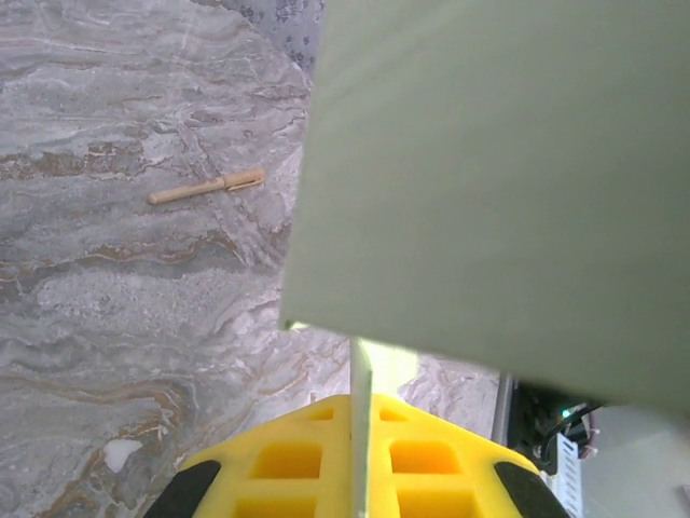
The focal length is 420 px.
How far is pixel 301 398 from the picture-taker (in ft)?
1.19

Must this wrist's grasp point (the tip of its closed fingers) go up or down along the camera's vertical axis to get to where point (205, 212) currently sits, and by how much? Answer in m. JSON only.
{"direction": "up", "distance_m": 0.082}

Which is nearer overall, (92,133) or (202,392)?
(202,392)

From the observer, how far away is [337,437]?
7.1cm

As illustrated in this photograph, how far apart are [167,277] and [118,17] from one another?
1.200 feet

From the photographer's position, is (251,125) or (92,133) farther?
(251,125)

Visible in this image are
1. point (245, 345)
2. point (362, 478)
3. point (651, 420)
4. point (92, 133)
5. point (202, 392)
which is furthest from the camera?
point (651, 420)

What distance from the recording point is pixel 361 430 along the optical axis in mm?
72

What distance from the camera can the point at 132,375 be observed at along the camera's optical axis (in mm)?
298

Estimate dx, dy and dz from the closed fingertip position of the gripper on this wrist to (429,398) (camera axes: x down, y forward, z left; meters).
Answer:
(0.111, 0.351, -0.082)

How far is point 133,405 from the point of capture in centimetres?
28.7

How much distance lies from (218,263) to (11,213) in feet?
0.52

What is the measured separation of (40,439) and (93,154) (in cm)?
24.5

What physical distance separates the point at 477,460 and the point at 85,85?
0.50m

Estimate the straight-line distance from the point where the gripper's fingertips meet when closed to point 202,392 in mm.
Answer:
260

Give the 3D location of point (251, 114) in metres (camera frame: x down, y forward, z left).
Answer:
(-0.187, 0.546, 0.128)

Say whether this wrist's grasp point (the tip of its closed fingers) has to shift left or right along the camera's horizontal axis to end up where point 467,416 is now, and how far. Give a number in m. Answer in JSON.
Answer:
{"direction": "right", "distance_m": 0.127}

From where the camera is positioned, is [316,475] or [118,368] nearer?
[316,475]

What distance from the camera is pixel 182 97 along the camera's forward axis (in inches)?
19.29

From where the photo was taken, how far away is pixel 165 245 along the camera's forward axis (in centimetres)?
37.0

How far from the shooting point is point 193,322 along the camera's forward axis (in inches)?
13.59

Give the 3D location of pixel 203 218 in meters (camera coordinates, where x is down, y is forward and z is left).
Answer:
(-0.040, 0.410, 0.143)

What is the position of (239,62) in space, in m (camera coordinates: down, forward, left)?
(-0.283, 0.603, 0.158)

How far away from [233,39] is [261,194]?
30.6cm

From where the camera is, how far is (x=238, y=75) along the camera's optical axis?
58.1 centimetres

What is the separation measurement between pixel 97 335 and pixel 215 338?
0.279 feet

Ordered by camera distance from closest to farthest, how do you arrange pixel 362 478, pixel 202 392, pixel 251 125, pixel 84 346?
1. pixel 362 478
2. pixel 84 346
3. pixel 202 392
4. pixel 251 125
